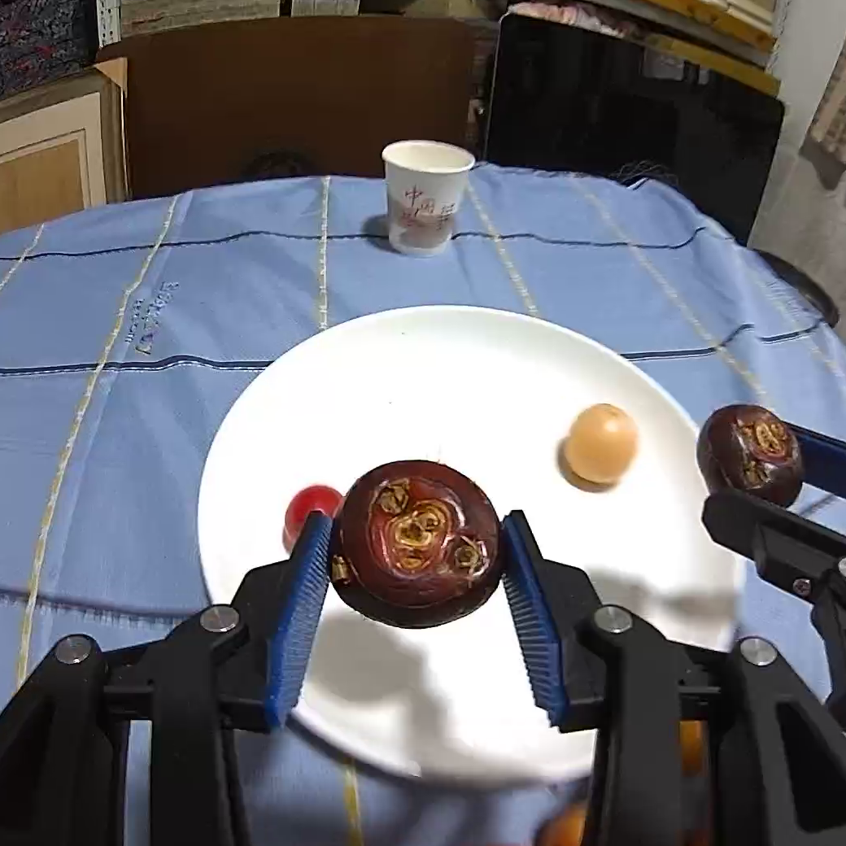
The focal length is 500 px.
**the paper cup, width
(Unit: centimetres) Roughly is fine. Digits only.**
6

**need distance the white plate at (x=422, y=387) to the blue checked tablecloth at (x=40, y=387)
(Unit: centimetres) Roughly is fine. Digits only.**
26

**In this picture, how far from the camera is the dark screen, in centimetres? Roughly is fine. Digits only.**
106

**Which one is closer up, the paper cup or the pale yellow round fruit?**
pale yellow round fruit

